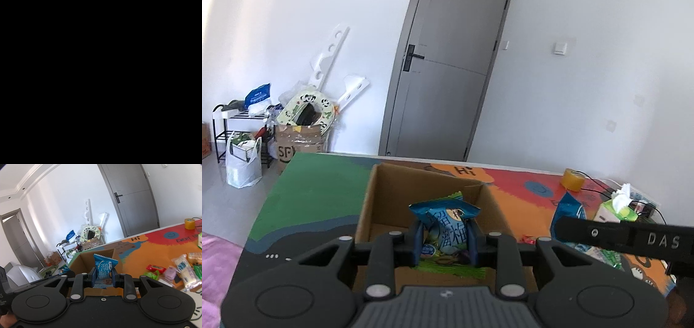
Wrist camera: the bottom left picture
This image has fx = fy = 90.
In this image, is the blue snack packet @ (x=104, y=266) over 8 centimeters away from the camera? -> Yes
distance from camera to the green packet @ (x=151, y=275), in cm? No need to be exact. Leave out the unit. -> 25
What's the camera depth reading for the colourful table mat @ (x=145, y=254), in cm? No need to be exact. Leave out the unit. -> 39
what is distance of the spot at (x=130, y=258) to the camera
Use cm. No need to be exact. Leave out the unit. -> 41
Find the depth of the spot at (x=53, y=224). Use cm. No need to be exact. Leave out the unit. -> 210
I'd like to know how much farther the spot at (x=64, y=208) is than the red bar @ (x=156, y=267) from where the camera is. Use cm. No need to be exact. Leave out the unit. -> 161
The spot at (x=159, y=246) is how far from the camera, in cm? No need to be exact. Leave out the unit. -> 39
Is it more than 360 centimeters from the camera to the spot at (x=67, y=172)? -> No
